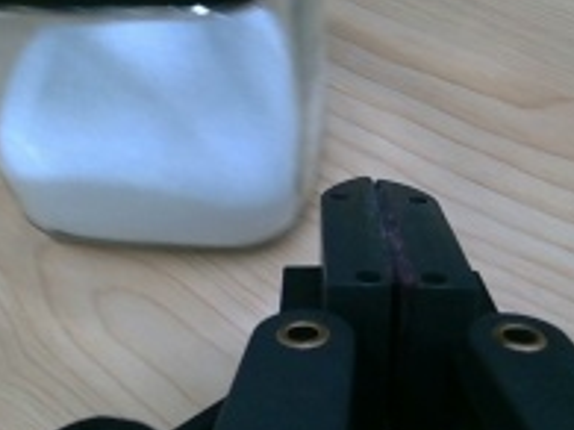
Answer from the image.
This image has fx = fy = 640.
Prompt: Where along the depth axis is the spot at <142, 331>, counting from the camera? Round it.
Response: I'd say 0.14 metres.

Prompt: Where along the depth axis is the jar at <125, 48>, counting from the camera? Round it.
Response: I'd say 0.13 metres.

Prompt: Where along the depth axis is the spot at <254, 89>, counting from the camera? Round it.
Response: I'd say 0.15 metres.

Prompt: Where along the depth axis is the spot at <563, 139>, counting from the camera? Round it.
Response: I'd say 0.17 metres.

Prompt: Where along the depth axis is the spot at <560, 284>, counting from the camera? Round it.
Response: I'd say 0.14 metres.

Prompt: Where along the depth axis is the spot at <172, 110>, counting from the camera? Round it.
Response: I'd say 0.14 metres.

